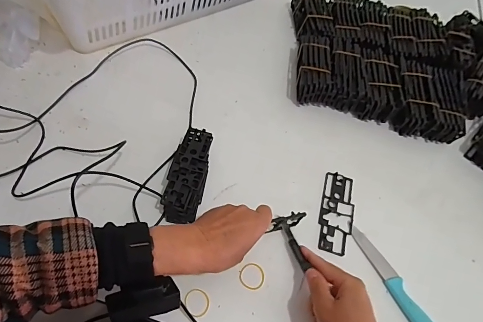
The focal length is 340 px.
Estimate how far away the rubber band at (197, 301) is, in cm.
39.3
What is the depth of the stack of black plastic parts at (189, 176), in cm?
45.1
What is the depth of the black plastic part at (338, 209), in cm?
46.0
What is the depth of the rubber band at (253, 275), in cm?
41.3
